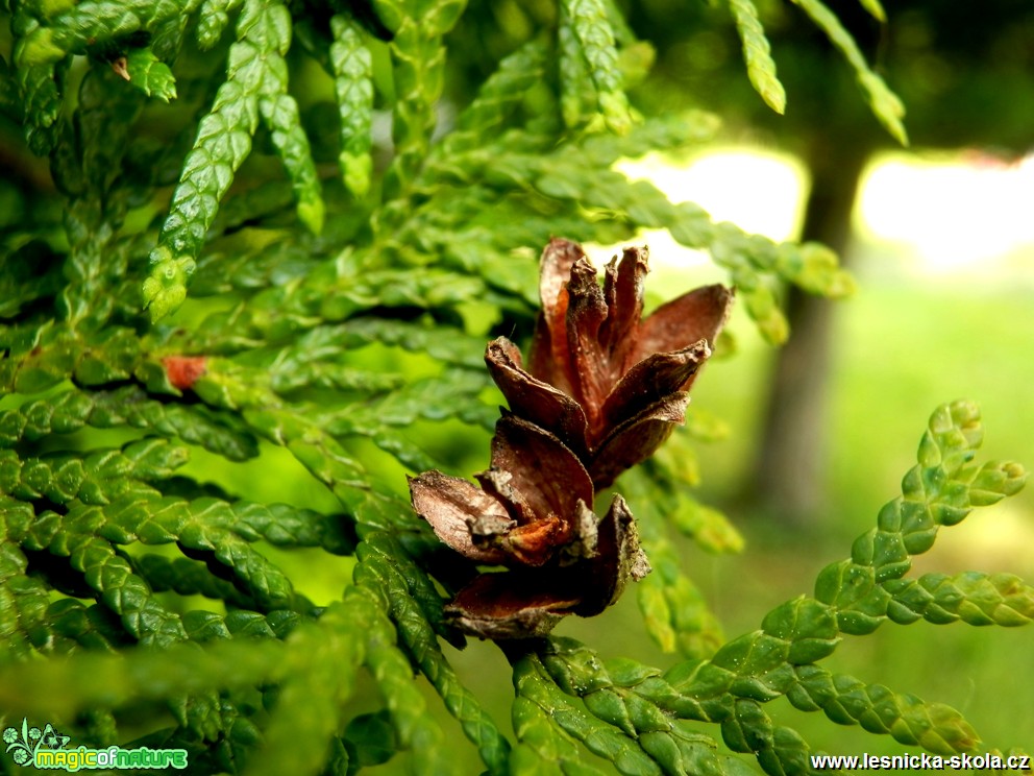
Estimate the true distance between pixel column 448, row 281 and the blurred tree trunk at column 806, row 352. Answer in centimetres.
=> 297.9
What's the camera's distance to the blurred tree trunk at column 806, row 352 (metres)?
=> 4.142
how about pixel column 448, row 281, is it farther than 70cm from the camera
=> Yes
